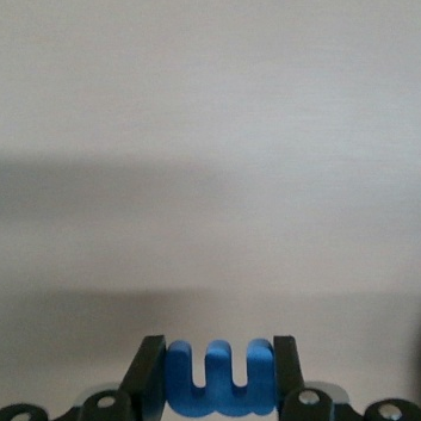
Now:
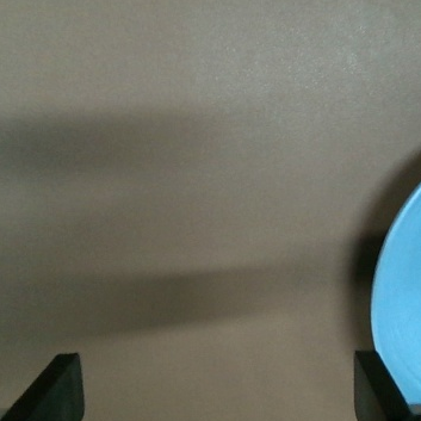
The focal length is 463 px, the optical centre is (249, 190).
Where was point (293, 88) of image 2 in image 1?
[397, 156]
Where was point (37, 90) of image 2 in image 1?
[158, 119]
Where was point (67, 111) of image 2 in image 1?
[183, 144]
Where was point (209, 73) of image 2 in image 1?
[323, 129]
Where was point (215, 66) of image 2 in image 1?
[329, 123]
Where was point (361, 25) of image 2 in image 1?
out of view
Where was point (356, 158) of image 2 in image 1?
out of view
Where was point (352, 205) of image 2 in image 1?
out of view
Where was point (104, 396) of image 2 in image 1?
out of view
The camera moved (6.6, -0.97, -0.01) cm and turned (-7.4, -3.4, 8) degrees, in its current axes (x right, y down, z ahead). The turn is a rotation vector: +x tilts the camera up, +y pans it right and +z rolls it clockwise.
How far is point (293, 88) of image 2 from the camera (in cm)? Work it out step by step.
Match in image 1: (397, 156)
Lens distortion: small
With the camera's turn undone = (397, 156) rotated by (7.4, 3.4, -8) degrees = (421, 70)
Parallax in x = 421 - 293 = 128 px
Pixels from centre = 421 - 249 = 172 px
Depth = (focal length × move right - pixels from centre × move ahead) / parallax = (463 × 6.6 - 172 × (-0.01)) / 128 = (3055.8 - (-1.72)) / 128 = 3057.52 / 128 = 23.9 cm
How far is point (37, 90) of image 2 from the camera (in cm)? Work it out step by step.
Match in image 1: (158, 119)
Lens distortion: small
With the camera's turn undone = (158, 119) rotated by (7.4, 3.4, -8) degrees = (171, 69)
Parallax in x = 171 - 37 = 134 px
Pixels from centre = 171 - 249 = -78 px
Depth = (focal length × move right - pixels from centre × move ahead) / parallax = (463 × 6.6 - (-78) × (-0.01)) / 134 = (3055.8 - 0.78) / 134 = 3055.02 / 134 = 22.8 cm
